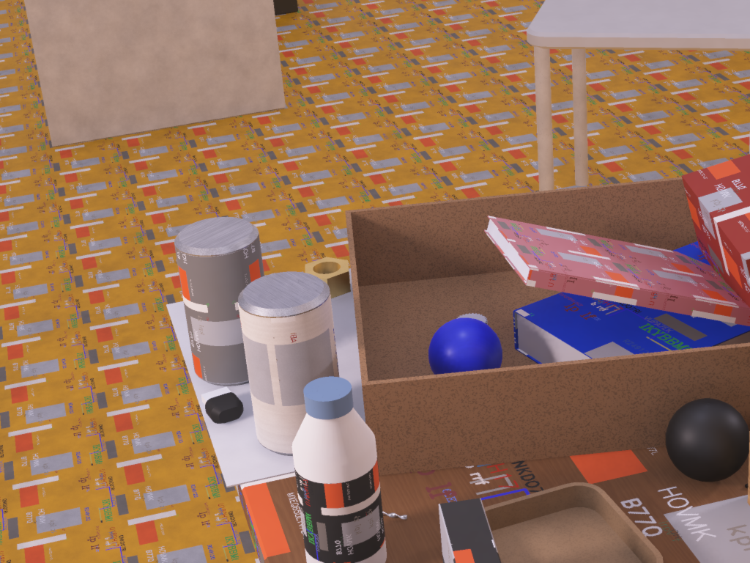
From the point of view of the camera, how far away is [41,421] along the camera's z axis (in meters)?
2.509

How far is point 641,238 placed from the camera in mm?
1328

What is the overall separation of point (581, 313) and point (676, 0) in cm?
172.2

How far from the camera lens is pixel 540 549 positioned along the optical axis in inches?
38.38

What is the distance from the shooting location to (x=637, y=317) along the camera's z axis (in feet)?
3.821

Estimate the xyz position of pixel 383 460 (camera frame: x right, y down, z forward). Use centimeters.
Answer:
(0.6, 12.7, 106.5)

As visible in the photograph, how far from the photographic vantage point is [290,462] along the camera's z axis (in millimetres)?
1094

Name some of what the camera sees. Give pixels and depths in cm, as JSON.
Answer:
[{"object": "ball", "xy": [707, 440], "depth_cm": 99.8}]

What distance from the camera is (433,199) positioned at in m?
3.192

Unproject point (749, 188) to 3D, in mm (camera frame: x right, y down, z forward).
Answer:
(292, -72, 1171)

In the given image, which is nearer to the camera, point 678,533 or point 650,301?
point 678,533

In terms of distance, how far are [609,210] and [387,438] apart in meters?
0.366

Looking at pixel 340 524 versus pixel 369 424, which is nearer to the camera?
pixel 340 524

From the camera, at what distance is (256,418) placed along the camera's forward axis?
110.3cm

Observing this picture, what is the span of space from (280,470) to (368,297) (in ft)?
0.868

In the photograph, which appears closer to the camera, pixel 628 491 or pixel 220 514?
pixel 628 491

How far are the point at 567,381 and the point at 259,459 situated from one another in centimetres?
23.3

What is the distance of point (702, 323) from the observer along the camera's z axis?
3.766ft
